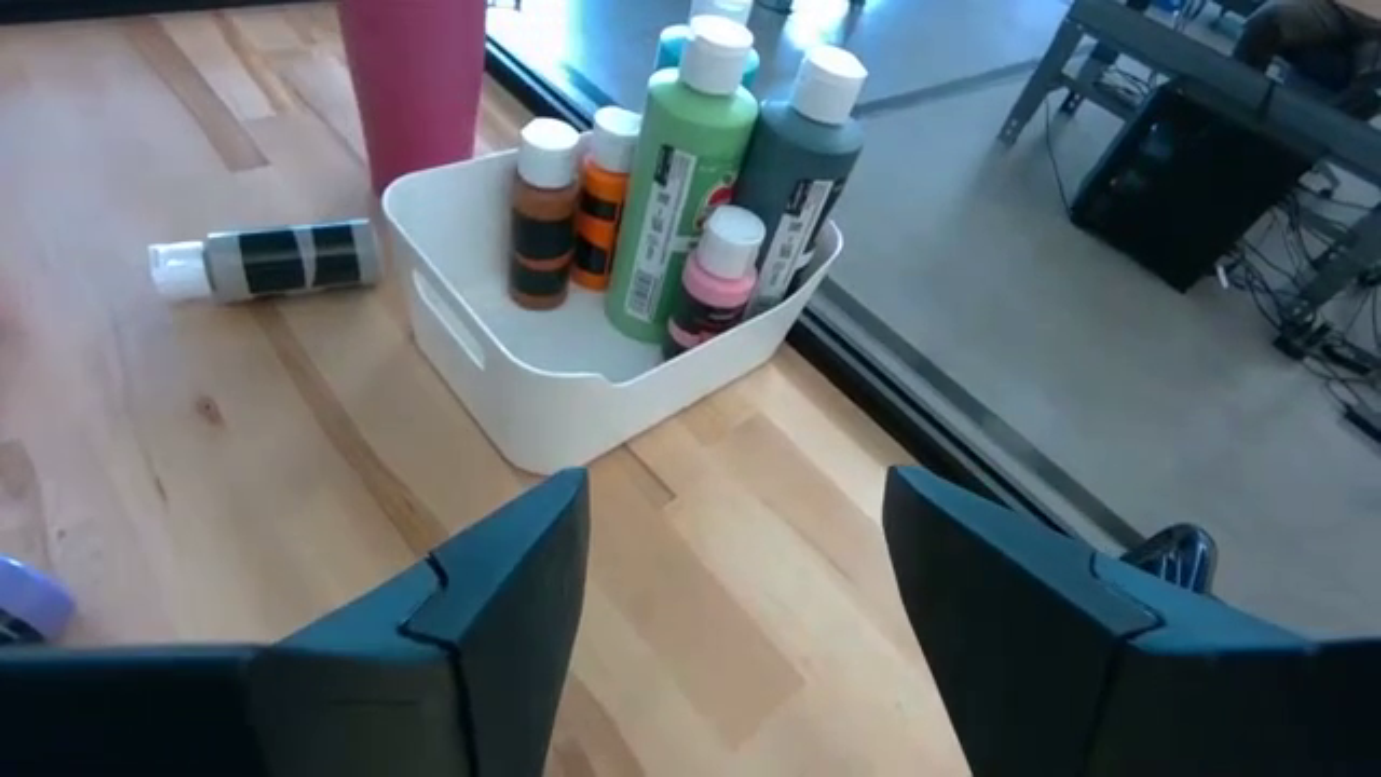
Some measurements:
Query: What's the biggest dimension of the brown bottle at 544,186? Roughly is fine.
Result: 98 mm
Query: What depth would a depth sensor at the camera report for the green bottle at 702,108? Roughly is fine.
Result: 292 mm
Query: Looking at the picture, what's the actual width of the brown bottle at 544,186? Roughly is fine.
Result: 29 mm
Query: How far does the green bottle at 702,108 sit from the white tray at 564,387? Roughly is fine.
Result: 130 mm
